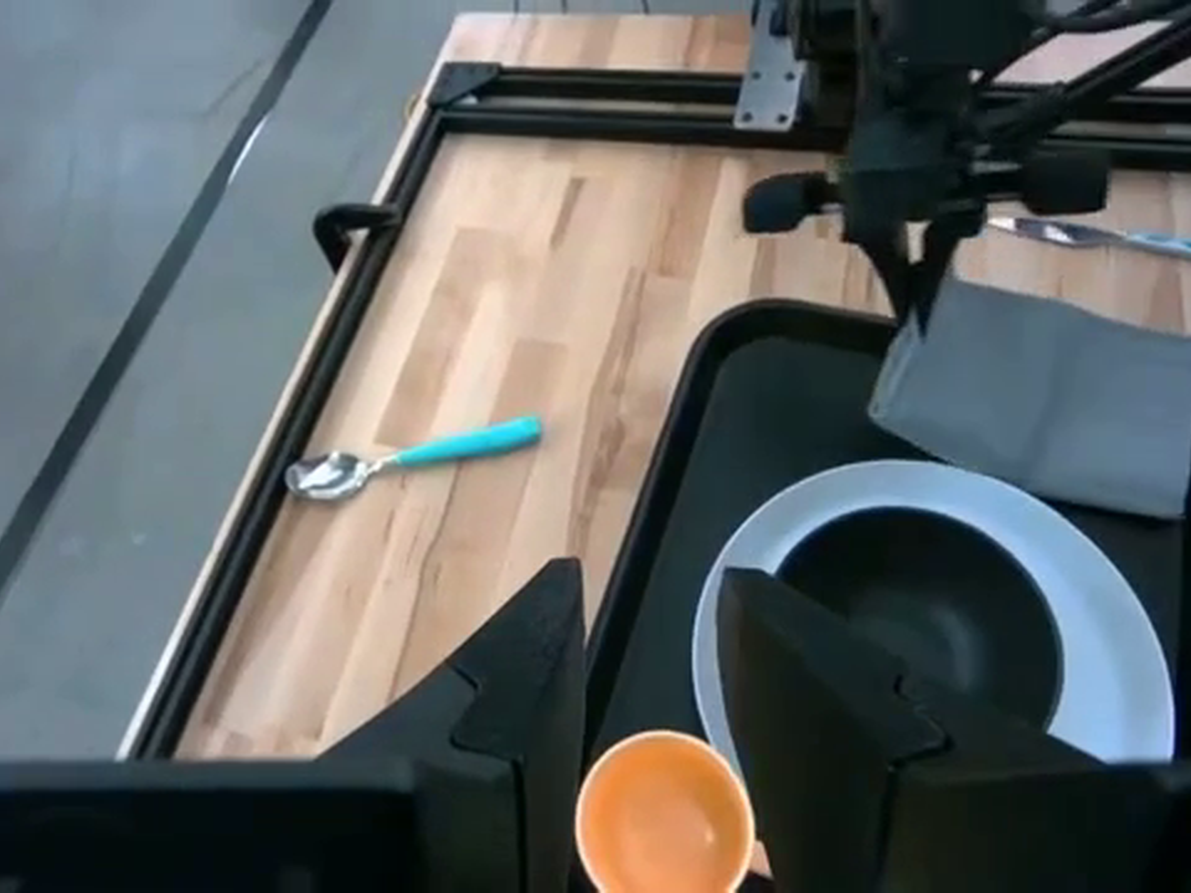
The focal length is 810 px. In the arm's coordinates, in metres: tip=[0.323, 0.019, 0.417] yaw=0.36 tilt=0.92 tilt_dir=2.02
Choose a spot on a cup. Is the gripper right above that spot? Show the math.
Cup: pixel (666, 834)
Spot straight below the gripper: (687, 865)
Offset right in the picture ≈ -0.010 m
Offset up in the picture ≈ 0.014 m
Picture right, in the arm's axes = (cos(yaw), sin(yaw)) = (cos(0.36), sin(0.36)) = (0.936, 0.352)
Picture up, in the arm's axes = (-sin(yaw), cos(yaw)) = (-0.352, 0.936)
Move = offset right × picture right + offset up × picture up = -0.010 × (0.936, 0.352) + 0.014 × (-0.352, 0.936) = (-0.014, 0.010) m
Goal = tip + move = (0.323, 0.019) + (-0.014, 0.010) = (0.309, 0.029) m
Length of the move = √((-0.014)² + 0.010²) = 0.017 m
Lined up (within 0.02 m)? 0.017 < 0.02, so yes
